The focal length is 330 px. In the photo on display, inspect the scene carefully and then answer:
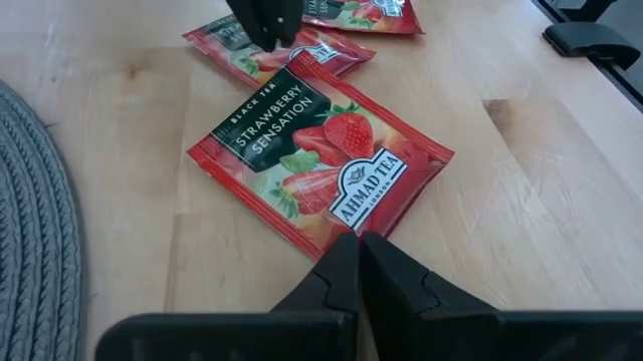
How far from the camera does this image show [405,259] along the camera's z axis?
82 millimetres

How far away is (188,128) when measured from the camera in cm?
14.0

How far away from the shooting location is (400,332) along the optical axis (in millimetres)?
68

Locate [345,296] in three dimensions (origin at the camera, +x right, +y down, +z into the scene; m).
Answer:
(0.004, 0.022, 0.064)

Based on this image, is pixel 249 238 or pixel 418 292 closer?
pixel 418 292

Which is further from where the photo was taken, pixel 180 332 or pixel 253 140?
pixel 253 140

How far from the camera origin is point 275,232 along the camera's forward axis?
0.120m

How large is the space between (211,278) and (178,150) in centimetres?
5.6

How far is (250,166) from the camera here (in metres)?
0.125

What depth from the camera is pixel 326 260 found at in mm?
81

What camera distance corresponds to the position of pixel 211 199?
0.409 feet

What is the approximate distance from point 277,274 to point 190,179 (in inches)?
2.03

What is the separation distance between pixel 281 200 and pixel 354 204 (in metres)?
0.027

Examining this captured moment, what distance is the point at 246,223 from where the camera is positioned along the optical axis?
0.121 metres

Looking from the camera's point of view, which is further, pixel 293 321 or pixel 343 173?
pixel 343 173

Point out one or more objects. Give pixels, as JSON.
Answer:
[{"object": "red strawberry tea sachet", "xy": [322, 150]}]

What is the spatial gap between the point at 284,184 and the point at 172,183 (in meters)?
0.045

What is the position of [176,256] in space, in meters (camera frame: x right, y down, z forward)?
(-0.052, 0.025, 0.113)
